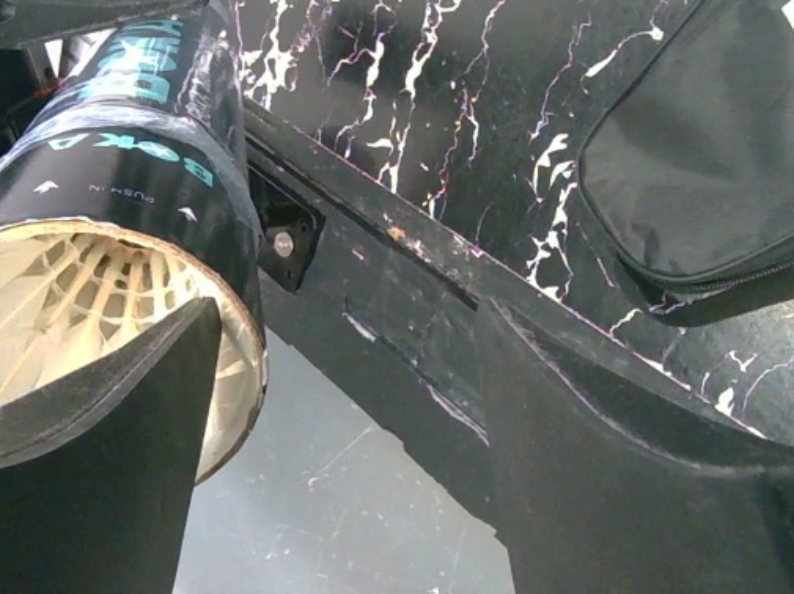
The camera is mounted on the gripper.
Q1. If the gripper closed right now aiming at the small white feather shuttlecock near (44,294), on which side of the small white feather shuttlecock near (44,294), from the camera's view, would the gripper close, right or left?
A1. Right.

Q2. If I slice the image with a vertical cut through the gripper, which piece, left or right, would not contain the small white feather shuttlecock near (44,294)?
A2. Right.

